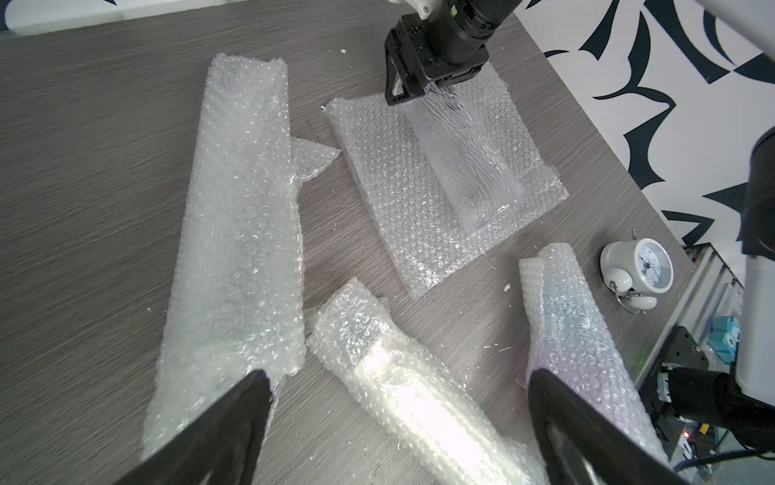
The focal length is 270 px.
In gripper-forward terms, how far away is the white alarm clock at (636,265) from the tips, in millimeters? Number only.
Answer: 255
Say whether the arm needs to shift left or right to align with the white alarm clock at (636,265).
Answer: right
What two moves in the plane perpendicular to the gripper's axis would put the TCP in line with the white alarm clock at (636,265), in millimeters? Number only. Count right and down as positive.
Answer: 335, 120
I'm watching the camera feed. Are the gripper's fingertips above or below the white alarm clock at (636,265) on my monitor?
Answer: below
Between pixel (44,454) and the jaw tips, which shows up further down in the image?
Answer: pixel (44,454)
